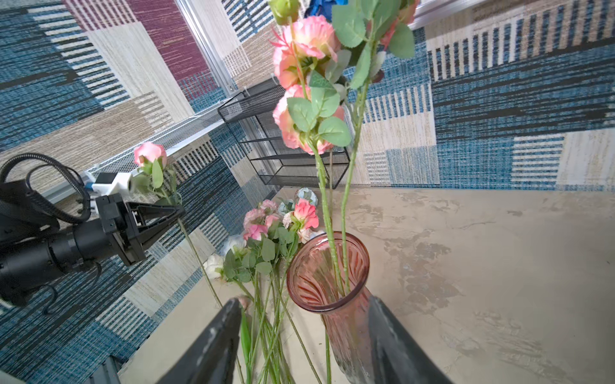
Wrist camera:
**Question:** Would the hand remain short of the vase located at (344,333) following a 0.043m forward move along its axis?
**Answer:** yes

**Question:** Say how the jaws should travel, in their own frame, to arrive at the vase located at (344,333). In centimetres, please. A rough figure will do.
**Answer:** right by 5; down by 17; forward by 9

